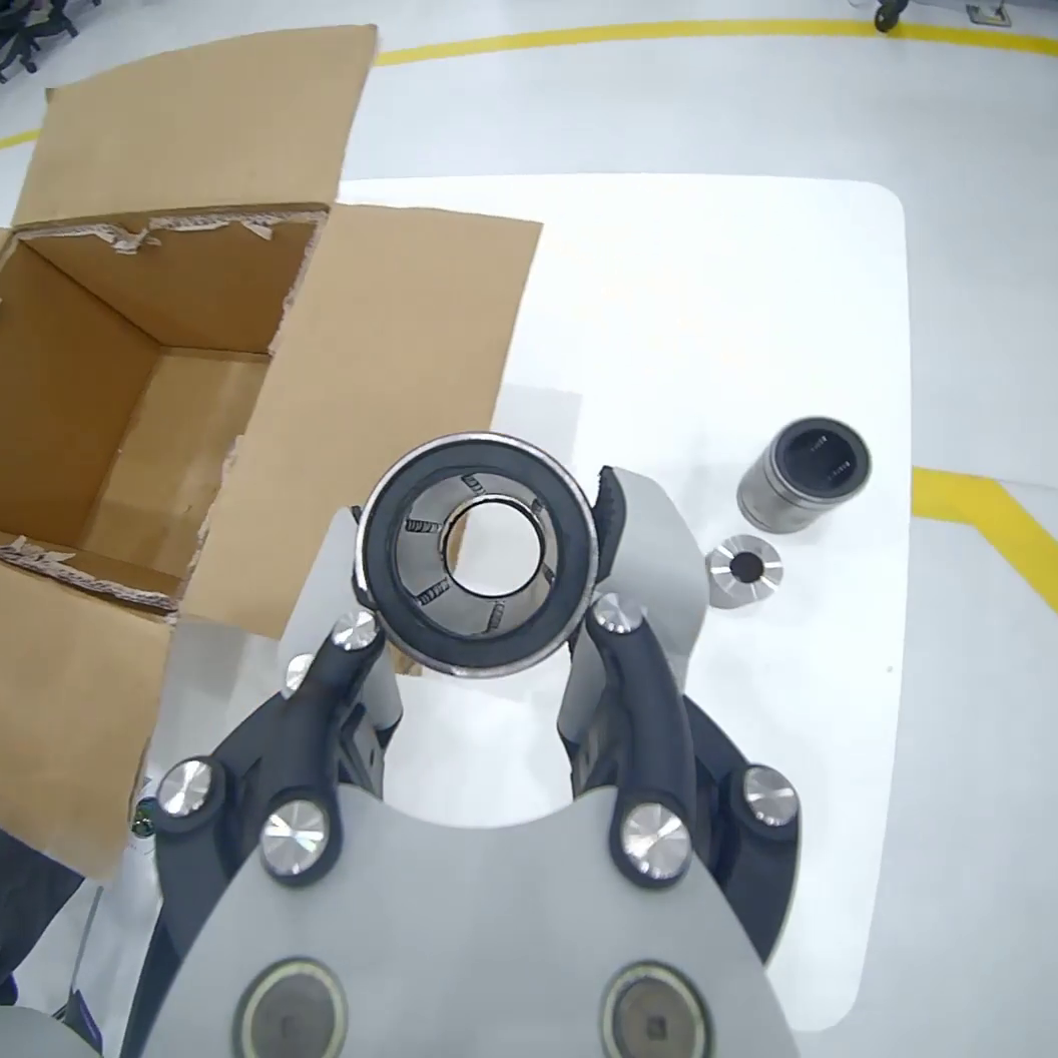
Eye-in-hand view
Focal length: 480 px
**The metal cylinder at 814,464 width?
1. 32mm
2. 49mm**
2.

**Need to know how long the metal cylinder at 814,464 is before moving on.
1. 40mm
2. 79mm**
2.

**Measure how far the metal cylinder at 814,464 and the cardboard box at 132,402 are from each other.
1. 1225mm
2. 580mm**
2.

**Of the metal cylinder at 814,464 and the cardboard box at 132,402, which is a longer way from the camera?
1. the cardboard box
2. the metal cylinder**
1.

